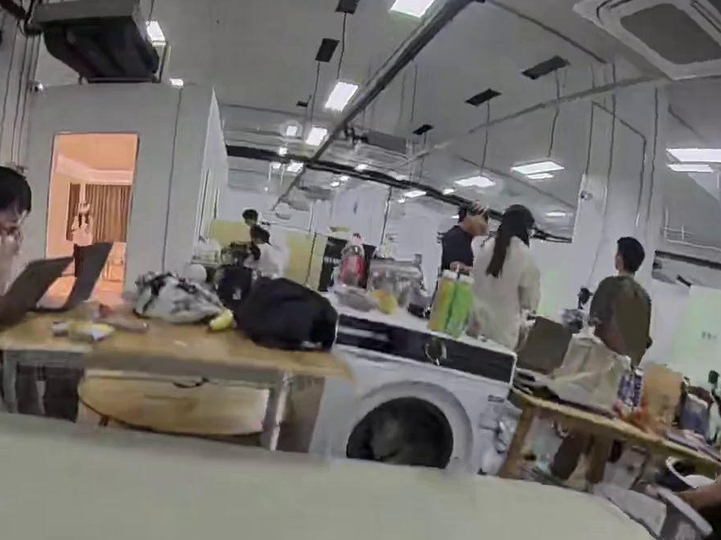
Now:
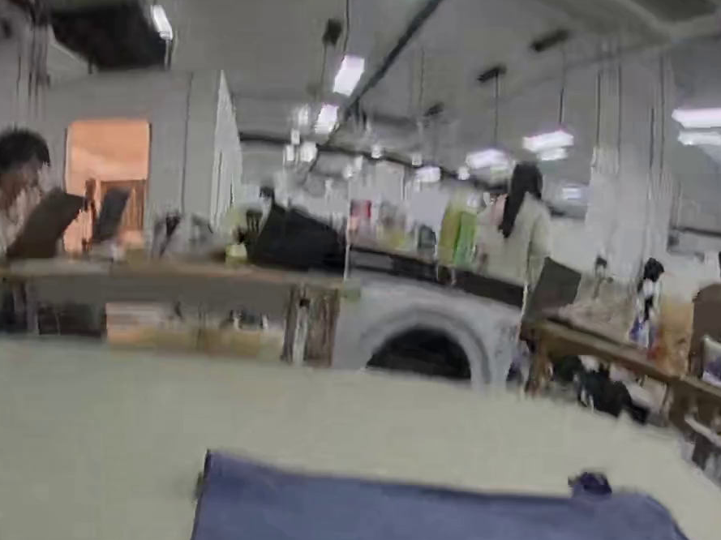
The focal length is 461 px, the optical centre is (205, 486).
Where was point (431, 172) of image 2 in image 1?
[417, 191]
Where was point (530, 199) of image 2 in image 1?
[519, 244]
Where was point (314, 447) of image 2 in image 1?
out of view
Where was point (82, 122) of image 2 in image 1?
[69, 133]
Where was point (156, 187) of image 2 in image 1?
[140, 197]
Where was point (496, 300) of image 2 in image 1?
[485, 372]
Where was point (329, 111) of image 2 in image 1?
[318, 127]
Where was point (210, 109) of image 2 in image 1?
[199, 127]
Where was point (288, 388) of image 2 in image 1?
[274, 505]
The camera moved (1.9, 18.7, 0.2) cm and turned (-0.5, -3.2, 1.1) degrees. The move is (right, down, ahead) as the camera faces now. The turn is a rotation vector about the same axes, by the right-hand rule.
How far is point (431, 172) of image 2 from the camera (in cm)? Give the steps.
Same point in image 1: (417, 191)
Lens distortion: too large to triangulate
Estimated depth ≈ 612.6 cm
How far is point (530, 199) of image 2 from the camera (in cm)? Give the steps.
Same point in image 1: (519, 244)
Lens distortion: too large to triangulate
Estimated depth ≈ 175.6 cm
